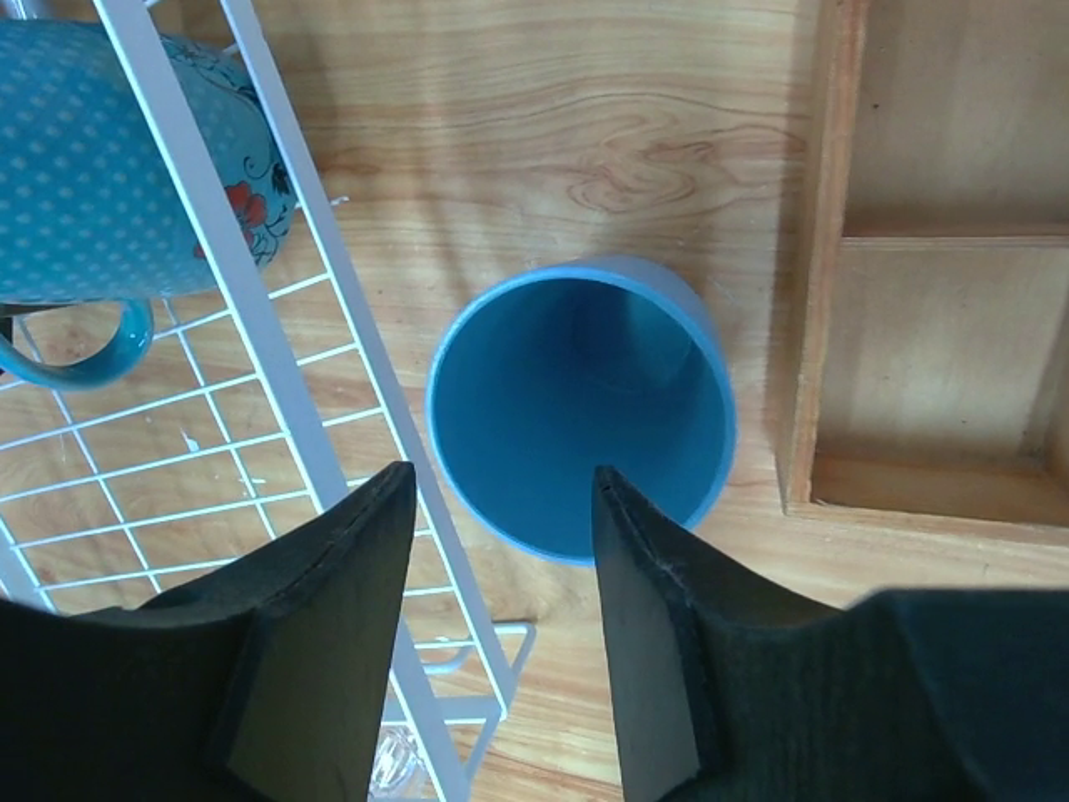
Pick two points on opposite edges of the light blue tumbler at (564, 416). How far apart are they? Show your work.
Real size ≈ 7.7 cm
Edges: (438, 463), (723, 359)
Apparent size = sqrt((723 - 438)^2 + (463 - 359)^2) = 303 px
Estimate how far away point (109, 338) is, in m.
0.332
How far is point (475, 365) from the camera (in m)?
0.183
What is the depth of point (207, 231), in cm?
16.7
